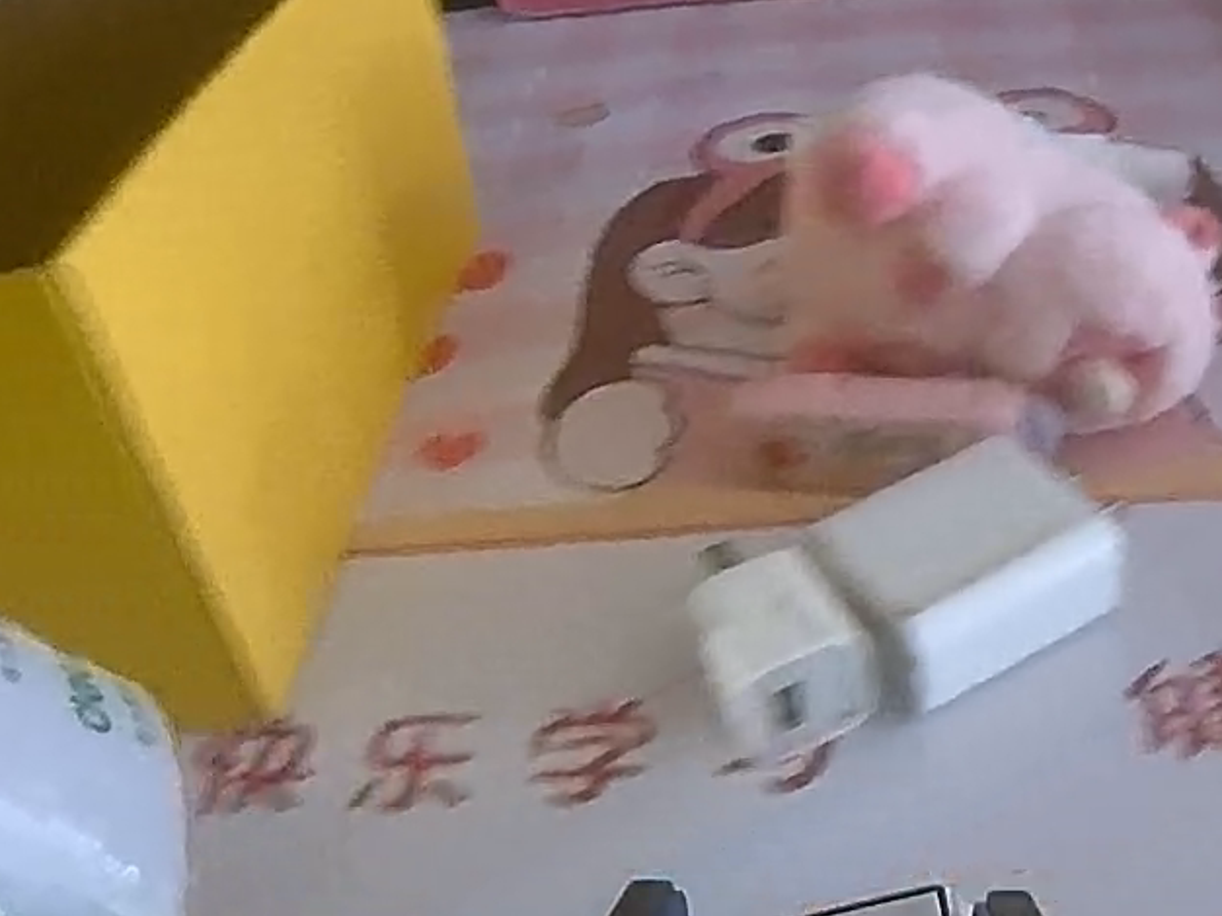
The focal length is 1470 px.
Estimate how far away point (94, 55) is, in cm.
39.9
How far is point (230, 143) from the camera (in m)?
0.278
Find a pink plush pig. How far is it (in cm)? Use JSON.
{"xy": [948, 242], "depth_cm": 31.0}
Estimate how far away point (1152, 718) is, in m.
0.282
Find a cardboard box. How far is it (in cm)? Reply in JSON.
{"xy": [61, 295], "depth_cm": 22.2}
